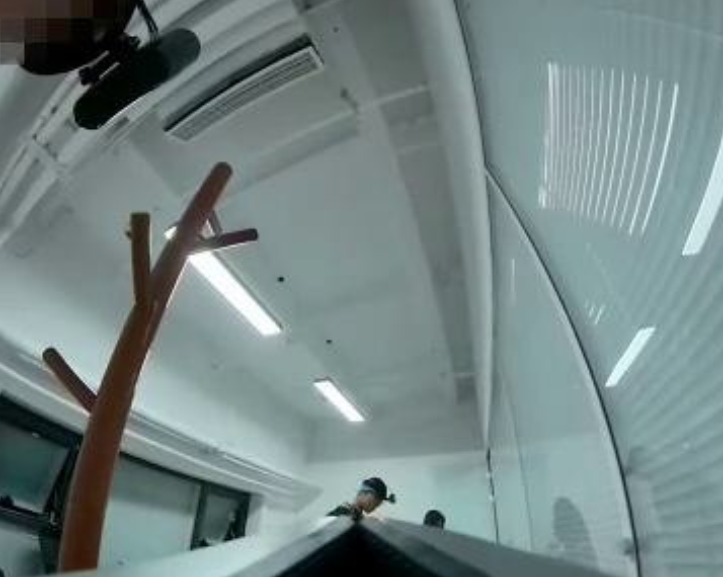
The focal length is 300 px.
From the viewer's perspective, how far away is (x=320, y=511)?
3.600m

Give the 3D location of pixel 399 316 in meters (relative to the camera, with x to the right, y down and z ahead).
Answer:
(0.397, 0.284, 3.141)

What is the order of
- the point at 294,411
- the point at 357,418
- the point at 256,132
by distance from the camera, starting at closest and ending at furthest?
the point at 256,132, the point at 357,418, the point at 294,411

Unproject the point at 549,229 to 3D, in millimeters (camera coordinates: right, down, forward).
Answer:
(424, -150, 652)

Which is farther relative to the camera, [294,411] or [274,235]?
[294,411]

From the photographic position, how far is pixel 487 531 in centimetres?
280.3

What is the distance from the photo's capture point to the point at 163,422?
7.587ft

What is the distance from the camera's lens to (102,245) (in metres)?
2.326

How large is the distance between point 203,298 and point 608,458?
10.371 feet

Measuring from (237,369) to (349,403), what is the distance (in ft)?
5.026

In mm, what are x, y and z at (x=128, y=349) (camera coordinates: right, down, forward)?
(-217, 46, 240)

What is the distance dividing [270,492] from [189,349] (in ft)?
7.363

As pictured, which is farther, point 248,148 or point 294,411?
point 294,411

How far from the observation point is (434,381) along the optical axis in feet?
12.884

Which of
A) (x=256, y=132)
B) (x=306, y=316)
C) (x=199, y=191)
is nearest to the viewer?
(x=199, y=191)

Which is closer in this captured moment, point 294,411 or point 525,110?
point 525,110

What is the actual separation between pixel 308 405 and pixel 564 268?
4355 mm

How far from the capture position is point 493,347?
6.134ft

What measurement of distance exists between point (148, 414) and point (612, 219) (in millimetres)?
3141

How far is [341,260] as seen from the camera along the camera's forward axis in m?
2.669

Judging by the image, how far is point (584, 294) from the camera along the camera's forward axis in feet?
1.698

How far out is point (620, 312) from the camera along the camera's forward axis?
1.285 ft

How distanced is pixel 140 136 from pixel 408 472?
462.1 cm
